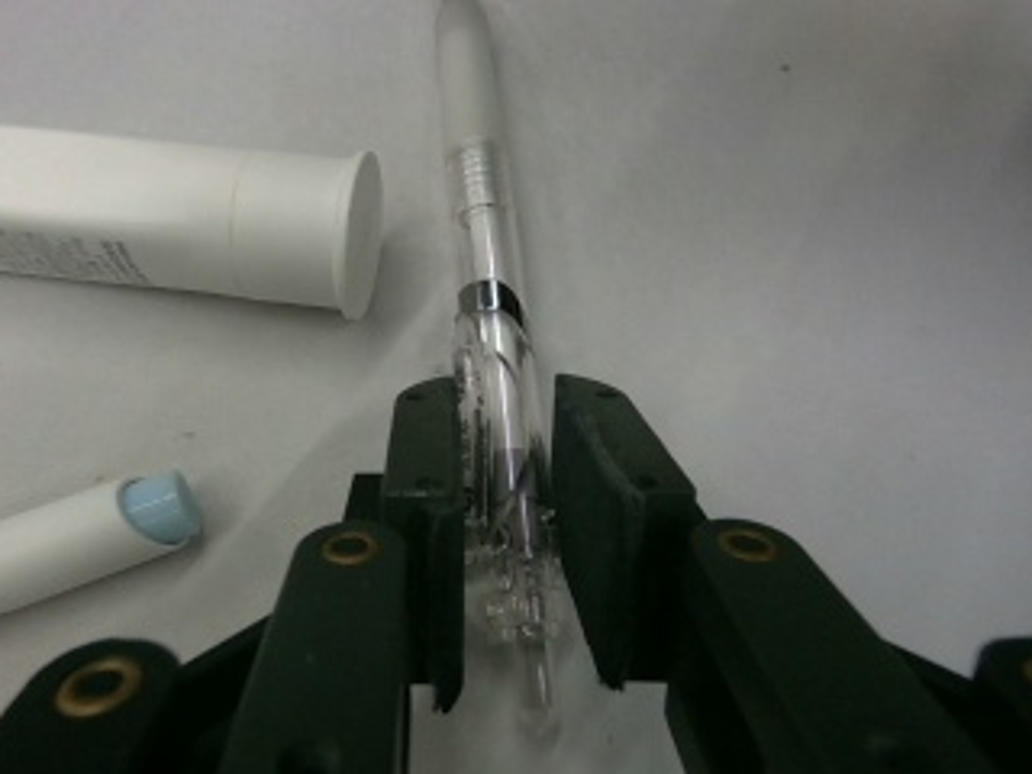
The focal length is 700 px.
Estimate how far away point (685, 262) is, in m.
0.132
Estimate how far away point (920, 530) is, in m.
0.112
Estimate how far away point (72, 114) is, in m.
0.143
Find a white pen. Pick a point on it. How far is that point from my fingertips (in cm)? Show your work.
Where the fingertips would meet: at (507, 434), depth ~ 11.4 cm
White pen: at (491, 353), depth ~ 9.4 cm
Forward = object depth - fingertip depth = 9.4 - 11.4 = -2.0 cm
Right of the fingertips ~ -0.4 cm
Down from the fingertips ~ -1.2 cm
Distance = sqrt(forward**2 + right**2 + down**2) = sqrt((-2.0)**2 + (-0.4)**2 + (-1.2)**2) = 2.4 cm
